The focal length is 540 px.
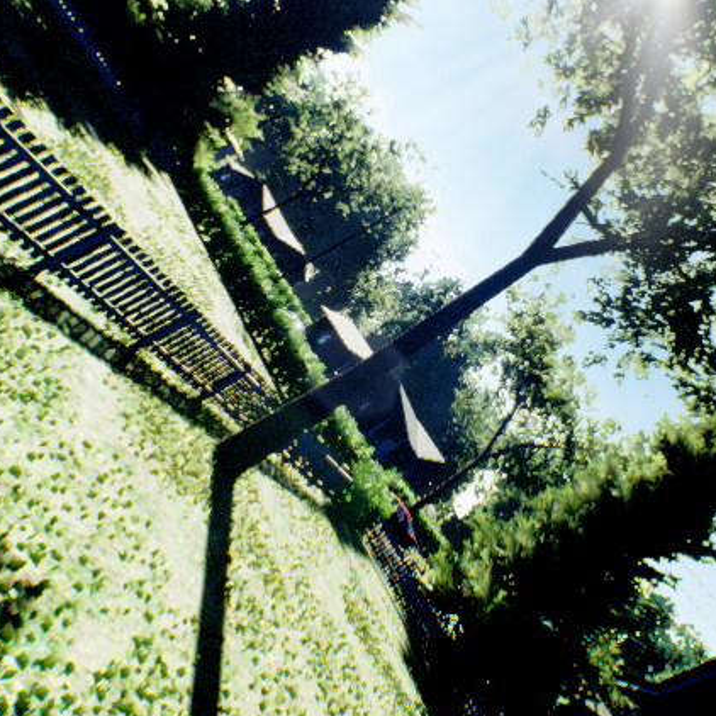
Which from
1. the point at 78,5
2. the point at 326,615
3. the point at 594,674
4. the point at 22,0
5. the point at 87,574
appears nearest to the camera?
the point at 87,574

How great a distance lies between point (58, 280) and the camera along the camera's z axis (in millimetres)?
9263

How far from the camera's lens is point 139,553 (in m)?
7.14

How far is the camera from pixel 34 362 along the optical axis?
286 inches

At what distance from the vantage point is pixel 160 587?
277 inches

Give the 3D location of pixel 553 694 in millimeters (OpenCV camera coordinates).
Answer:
(6705, 11147, 19254)

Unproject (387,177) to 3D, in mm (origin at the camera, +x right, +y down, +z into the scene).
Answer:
(3317, -19859, 57158)

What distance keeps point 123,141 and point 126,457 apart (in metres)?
20.4

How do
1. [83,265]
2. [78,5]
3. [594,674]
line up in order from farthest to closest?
[78,5]
[594,674]
[83,265]

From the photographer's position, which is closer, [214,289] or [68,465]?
[68,465]

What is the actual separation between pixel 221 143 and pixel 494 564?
85.3 feet

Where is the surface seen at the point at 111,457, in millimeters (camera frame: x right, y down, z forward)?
(-3152, 1214, 7776)

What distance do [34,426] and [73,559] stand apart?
154 cm

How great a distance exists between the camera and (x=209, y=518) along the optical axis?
384 inches

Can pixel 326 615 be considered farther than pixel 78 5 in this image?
No

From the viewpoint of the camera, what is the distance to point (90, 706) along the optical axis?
505 centimetres

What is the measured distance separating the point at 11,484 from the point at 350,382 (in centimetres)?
699

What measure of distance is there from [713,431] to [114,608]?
2117 cm

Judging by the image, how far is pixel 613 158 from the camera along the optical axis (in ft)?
44.8

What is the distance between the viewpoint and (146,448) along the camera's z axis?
8956 millimetres

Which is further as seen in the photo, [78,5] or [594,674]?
[78,5]

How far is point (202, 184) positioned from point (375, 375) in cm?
2798

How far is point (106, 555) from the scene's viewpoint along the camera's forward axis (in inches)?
256
